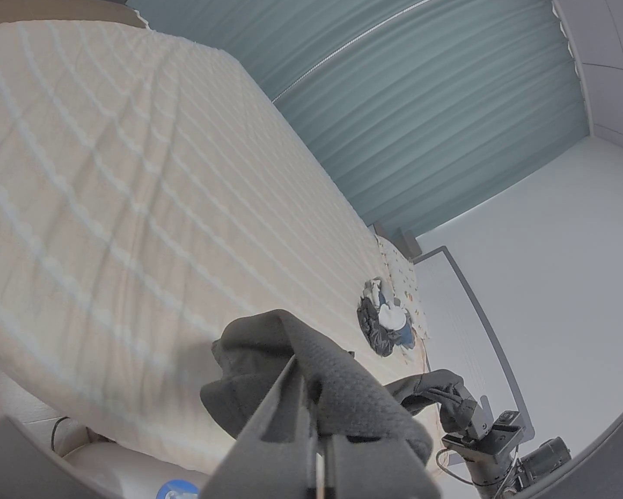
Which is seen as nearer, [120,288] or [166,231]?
[120,288]

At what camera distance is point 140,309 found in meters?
0.229

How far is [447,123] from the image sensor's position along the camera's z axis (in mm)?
1396

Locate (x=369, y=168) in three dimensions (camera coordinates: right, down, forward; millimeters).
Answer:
(463, -645, 1696)

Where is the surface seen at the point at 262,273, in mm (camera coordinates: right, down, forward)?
(-100, 50, 459)

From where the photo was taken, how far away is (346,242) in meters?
1.039

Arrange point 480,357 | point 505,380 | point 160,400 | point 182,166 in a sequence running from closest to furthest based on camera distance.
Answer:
point 160,400, point 182,166, point 505,380, point 480,357

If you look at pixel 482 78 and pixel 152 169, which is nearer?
pixel 152 169

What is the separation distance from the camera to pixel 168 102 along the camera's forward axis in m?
0.413

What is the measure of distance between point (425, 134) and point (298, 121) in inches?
38.57

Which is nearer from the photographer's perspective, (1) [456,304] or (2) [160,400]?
(2) [160,400]

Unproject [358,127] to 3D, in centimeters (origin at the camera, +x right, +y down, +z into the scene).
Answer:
(34.5, -90.1, 151.2)

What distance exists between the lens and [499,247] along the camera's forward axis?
1351mm

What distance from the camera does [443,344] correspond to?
1198mm

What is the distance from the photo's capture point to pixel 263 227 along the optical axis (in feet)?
1.765

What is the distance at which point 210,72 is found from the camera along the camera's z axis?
0.674m

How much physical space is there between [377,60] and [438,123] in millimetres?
647

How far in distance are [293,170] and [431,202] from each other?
146.2 centimetres

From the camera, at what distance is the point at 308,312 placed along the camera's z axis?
0.529 m

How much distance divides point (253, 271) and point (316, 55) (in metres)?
1.576

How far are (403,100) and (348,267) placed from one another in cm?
132.6

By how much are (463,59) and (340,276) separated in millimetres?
1772

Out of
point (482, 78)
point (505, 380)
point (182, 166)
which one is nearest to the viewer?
point (182, 166)
